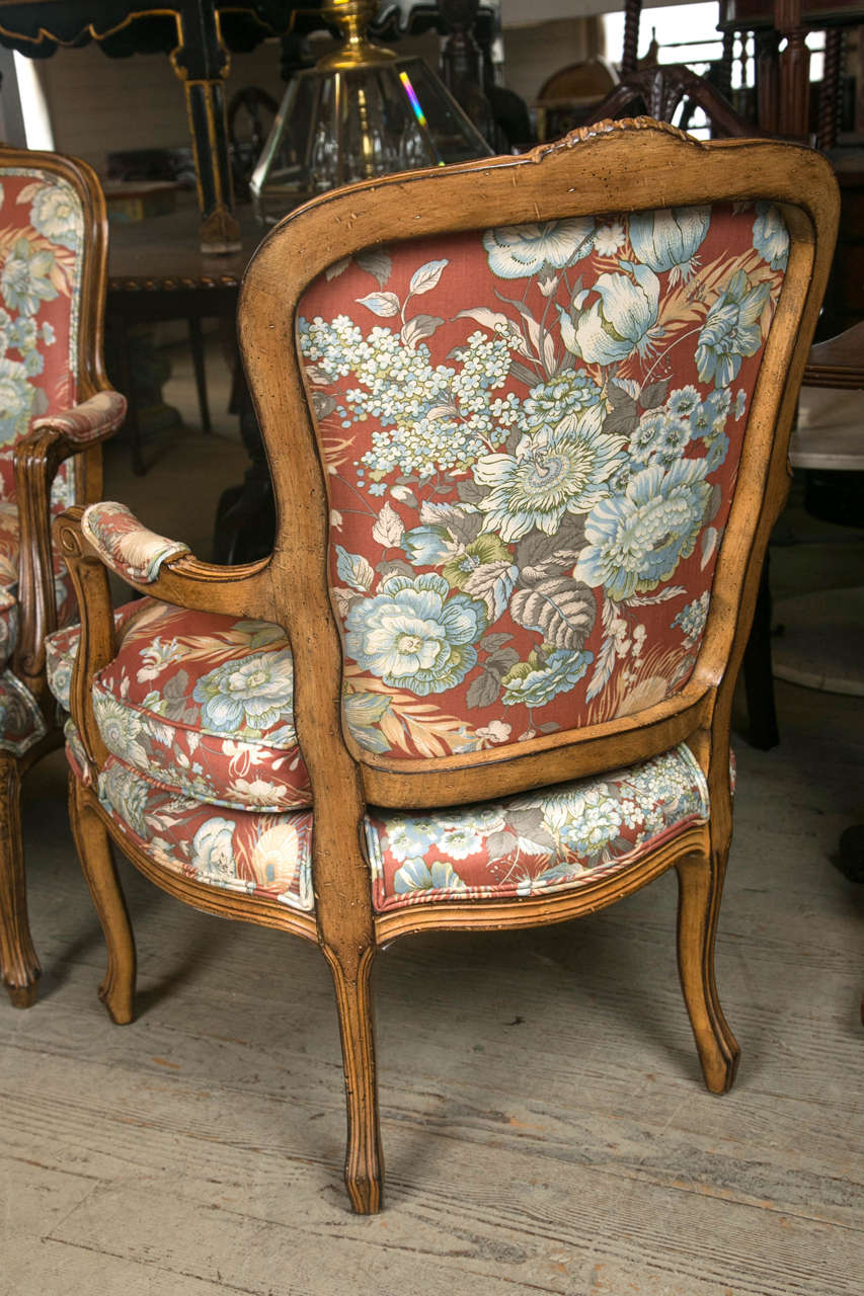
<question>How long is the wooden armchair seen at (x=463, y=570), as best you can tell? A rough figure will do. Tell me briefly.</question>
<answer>About 1.0 meters, I think.</answer>
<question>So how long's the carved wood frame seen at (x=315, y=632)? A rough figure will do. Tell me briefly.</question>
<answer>It comes to about 1.0 meters.</answer>
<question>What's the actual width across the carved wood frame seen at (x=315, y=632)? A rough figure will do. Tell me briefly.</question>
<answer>It's about 0.6 meters across.</answer>
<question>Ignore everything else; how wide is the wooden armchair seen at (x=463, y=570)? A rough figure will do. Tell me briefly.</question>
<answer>It measures about 0.6 meters.</answer>
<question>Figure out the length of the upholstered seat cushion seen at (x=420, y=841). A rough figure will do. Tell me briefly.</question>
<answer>Best guess, 0.5 meters.</answer>
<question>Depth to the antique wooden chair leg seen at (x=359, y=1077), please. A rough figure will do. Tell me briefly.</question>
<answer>About 1.9 meters from the camera.</answer>
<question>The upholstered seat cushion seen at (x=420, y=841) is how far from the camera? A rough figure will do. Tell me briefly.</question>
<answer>1.9 meters or so.</answer>
